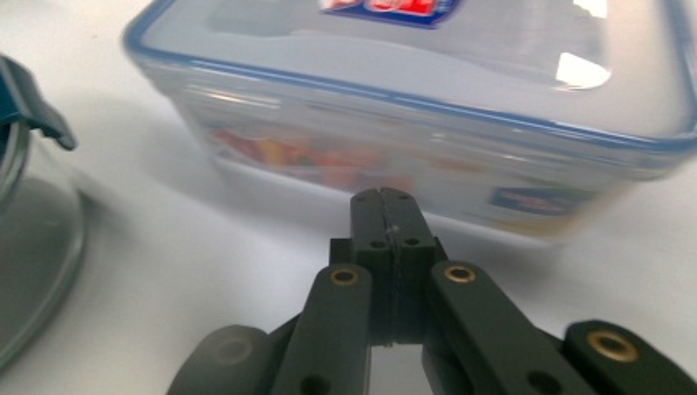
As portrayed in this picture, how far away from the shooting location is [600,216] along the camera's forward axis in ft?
0.51

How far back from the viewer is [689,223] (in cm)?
15.3

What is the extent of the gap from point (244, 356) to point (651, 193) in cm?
18.9

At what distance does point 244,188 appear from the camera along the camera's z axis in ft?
0.56

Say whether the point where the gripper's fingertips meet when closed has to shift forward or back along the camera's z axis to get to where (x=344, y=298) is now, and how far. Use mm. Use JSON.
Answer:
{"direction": "back", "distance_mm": 47}

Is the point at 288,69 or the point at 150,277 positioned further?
the point at 150,277

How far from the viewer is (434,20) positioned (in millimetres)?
128

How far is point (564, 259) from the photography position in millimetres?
146

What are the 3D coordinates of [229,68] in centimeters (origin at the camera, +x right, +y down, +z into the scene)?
(-3.9, -4.2, 11.7)

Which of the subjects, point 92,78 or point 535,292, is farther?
point 92,78

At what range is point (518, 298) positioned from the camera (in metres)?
0.14

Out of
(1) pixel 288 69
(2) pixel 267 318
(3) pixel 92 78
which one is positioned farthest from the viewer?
(3) pixel 92 78

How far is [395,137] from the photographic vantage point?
11.7cm

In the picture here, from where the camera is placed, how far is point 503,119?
10.0 centimetres

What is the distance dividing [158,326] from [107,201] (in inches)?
2.84

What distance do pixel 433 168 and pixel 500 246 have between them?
55mm

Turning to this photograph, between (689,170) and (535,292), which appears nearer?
(535,292)

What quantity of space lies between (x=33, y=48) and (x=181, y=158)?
0.17 m

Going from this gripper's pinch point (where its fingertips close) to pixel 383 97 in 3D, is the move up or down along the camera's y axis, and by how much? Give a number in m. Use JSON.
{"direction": "up", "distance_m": 0.036}

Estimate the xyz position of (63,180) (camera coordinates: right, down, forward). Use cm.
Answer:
(-14.2, -0.8, 17.7)

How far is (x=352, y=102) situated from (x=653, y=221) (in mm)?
144

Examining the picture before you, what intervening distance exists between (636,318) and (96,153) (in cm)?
25.7

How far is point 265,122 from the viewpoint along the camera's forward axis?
134mm

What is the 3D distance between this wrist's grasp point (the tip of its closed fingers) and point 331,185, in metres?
0.06

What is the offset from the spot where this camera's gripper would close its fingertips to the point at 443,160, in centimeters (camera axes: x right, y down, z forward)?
(2.3, -1.9, 0.7)

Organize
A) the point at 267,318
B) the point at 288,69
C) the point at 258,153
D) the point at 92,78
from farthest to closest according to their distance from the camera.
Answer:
1. the point at 92,78
2. the point at 258,153
3. the point at 267,318
4. the point at 288,69

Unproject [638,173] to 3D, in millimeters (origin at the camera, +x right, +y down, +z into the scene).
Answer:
(81, -7, 98)
